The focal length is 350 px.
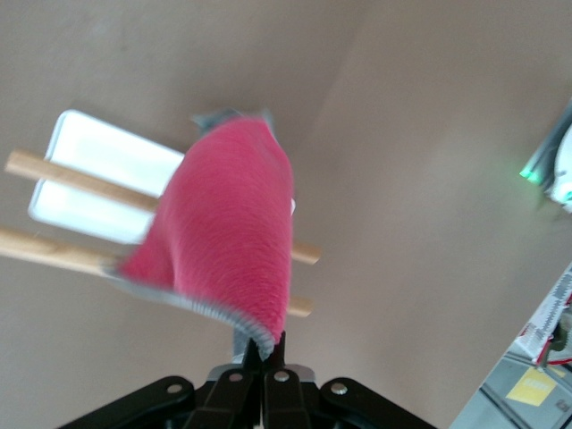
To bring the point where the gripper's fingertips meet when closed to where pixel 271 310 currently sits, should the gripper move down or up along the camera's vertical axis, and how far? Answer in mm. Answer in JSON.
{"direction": "up", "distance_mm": 30}

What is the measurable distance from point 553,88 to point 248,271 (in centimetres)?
53.1

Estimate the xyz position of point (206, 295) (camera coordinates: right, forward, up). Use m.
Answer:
(-0.030, 0.125, -0.028)

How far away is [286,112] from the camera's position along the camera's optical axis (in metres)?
0.358

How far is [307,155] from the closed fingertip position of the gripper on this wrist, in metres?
0.257

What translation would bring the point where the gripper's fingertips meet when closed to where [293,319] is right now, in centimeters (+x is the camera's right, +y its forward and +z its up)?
(1.7, 29.7, -7.2)

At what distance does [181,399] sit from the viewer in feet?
0.345

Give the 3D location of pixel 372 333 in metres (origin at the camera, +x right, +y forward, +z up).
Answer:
(0.125, 0.519, -0.173)

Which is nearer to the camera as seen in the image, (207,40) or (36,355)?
(207,40)

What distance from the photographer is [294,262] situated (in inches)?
16.92

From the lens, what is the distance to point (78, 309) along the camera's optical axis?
0.366 m

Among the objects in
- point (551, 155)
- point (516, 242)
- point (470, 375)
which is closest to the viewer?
point (551, 155)

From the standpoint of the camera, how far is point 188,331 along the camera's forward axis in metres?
0.417

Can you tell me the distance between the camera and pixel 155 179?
1.117ft

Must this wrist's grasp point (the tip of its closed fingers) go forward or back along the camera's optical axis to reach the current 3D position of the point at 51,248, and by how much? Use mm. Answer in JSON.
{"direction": "forward", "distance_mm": 49}

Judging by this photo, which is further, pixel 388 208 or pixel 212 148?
pixel 388 208

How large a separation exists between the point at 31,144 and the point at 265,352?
295 mm

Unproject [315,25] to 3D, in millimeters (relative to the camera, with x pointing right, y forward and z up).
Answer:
(26, 335, 188)

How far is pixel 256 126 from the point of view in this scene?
182 mm

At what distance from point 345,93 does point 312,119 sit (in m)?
0.045

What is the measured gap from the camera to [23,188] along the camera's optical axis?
0.309 m

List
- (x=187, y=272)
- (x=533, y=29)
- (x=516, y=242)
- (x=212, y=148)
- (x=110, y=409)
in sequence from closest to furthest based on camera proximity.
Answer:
1. (x=110, y=409)
2. (x=187, y=272)
3. (x=212, y=148)
4. (x=533, y=29)
5. (x=516, y=242)

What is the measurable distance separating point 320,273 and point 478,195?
0.252m

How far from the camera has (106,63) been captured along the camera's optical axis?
29.4 cm

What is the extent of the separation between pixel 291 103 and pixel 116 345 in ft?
1.097

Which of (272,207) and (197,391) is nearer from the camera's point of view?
(197,391)

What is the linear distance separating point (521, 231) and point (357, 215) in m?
0.301
